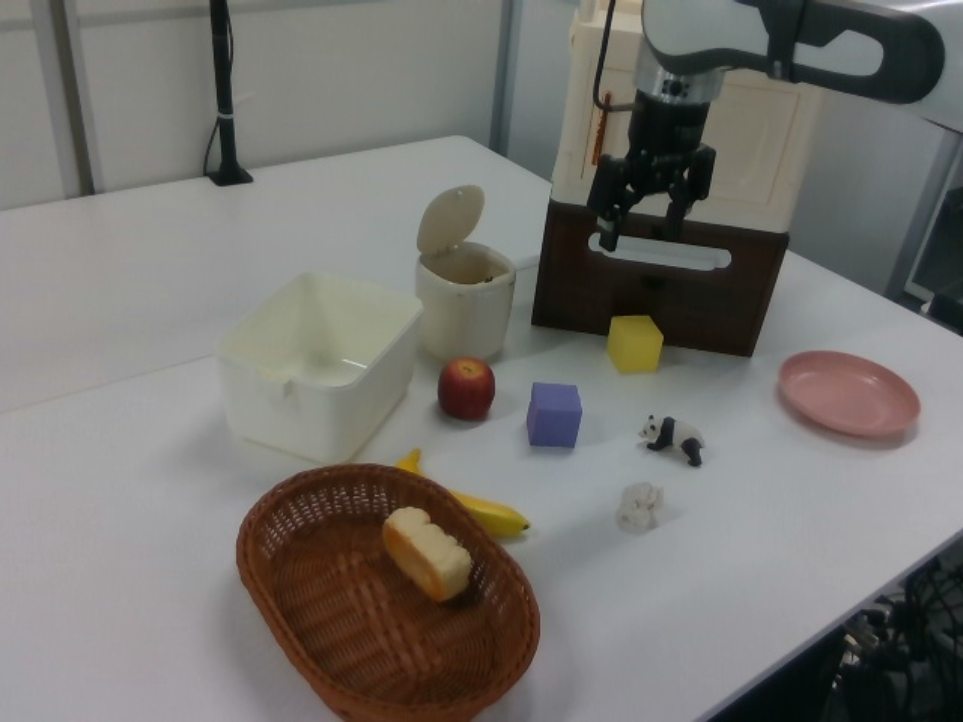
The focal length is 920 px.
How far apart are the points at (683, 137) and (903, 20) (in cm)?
30.3
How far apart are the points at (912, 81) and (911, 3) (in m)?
0.06
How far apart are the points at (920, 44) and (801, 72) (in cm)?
8.5
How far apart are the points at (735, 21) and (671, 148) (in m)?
0.22
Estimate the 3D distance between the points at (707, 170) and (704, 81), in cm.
13.4
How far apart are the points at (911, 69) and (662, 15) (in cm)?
20.3
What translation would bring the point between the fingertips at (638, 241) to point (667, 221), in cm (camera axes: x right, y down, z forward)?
3.5, -2.4, 1.7
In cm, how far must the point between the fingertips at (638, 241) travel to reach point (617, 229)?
5.4
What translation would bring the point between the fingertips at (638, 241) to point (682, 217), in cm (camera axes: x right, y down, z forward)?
4.8, -2.6, -0.1
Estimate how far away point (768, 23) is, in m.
0.68
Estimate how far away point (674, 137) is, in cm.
90.9
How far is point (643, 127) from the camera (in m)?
0.92
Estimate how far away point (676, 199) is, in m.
1.01
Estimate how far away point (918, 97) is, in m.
0.64
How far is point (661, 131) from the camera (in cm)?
90.8
